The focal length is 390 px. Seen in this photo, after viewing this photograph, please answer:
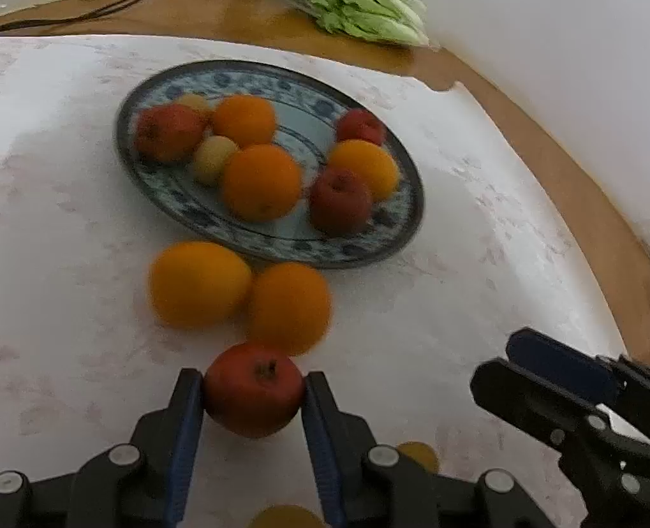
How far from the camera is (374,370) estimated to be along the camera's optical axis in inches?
6.49

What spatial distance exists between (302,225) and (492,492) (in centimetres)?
14.7

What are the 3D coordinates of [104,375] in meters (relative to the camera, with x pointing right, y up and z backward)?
(-0.076, -0.039, -0.117)

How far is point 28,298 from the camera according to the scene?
4.65 inches

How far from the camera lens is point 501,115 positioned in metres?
0.487

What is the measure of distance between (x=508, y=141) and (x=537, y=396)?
0.406 meters

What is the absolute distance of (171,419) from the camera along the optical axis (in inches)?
3.31

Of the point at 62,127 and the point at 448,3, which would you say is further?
the point at 448,3

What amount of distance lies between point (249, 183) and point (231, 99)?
0.198 feet

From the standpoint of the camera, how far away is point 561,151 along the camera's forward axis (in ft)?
1.792

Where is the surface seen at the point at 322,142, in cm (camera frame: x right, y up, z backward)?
(0.0, 7.7, -24.1)

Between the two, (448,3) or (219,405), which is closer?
(219,405)

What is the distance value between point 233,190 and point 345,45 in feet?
1.120

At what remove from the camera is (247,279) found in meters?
0.140

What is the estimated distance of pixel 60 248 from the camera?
0.136 metres

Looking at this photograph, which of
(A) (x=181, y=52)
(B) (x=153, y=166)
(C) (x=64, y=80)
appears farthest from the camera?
(A) (x=181, y=52)

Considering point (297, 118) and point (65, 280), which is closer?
point (65, 280)

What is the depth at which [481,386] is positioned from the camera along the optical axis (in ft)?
0.420

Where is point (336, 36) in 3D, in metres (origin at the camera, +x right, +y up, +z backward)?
(0.026, 0.273, -0.416)

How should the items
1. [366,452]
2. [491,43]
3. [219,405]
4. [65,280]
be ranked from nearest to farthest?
[366,452] < [219,405] < [65,280] < [491,43]

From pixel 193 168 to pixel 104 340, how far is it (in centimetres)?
9.0

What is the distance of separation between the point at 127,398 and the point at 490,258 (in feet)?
0.749

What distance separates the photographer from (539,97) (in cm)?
55.2
